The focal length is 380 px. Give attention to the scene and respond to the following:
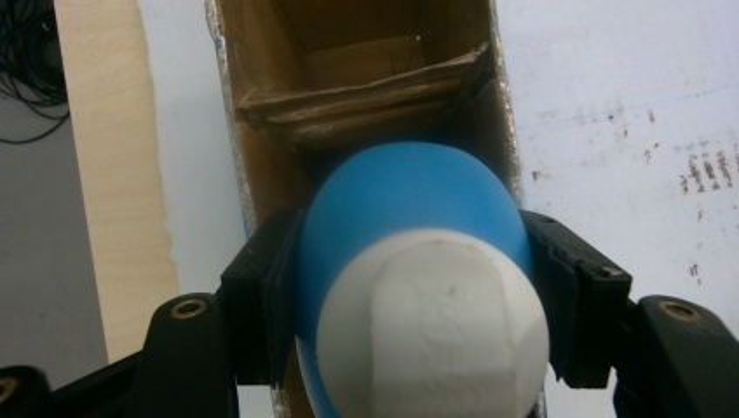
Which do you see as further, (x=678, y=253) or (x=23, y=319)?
(x=23, y=319)

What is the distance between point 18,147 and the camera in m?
1.051

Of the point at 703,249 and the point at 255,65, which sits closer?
the point at 255,65

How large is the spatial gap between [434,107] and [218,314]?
0.500 feet

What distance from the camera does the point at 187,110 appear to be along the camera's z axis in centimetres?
32.2

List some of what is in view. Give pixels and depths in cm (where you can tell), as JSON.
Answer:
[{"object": "blue bottle", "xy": [410, 209]}, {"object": "white cap", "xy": [436, 326], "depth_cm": 5.4}]

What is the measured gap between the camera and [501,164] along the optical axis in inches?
5.65

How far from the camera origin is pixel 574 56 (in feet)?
0.993

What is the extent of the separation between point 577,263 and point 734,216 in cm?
32.8

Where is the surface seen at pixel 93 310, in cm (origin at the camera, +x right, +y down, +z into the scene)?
(-75.8, 27.8, 102.8)

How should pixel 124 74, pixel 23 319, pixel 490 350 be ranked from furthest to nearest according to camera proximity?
pixel 23 319, pixel 124 74, pixel 490 350

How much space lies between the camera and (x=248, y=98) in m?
0.154

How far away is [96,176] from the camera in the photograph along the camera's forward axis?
340 millimetres

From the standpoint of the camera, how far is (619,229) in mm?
299

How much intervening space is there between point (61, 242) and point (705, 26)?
4.461 ft

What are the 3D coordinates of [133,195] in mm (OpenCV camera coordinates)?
(-211, -12, 335)

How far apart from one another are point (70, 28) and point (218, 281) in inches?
10.74

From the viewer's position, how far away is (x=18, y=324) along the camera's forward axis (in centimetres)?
104.0
